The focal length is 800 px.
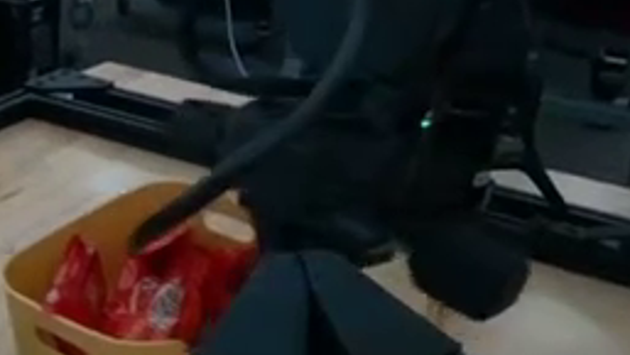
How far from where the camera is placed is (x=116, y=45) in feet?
11.256

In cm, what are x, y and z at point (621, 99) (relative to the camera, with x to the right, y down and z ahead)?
(125.4, -32.7, 344.9)

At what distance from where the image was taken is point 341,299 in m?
0.089

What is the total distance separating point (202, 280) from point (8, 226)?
0.644 ft

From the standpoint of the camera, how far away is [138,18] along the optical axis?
3.650 m

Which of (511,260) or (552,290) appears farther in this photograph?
(552,290)

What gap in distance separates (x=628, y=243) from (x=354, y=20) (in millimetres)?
360

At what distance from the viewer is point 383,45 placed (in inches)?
11.59

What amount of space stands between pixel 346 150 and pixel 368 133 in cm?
1.1

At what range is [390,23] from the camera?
11.43 inches

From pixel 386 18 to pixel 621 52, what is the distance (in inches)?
135.51

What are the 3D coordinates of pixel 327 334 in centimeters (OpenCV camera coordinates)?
(0.1, 1.6, 8.3)

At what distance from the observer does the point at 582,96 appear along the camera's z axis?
3494 millimetres

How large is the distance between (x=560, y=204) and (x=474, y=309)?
294mm

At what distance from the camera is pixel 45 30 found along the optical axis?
246.4 centimetres

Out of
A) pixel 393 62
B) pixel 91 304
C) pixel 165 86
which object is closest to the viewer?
pixel 393 62

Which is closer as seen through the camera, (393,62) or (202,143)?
(393,62)

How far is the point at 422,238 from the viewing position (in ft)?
1.146

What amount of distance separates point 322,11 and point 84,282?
18.9 centimetres

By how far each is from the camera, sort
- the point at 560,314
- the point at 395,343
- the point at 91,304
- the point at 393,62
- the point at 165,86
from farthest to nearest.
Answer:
the point at 165,86 > the point at 560,314 > the point at 91,304 > the point at 393,62 > the point at 395,343

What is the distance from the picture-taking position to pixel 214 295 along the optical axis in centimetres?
39.2

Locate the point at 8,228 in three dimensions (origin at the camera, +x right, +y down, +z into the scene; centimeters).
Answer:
(-20.6, 3.5, 51.5)

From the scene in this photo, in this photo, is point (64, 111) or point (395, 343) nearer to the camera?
point (395, 343)
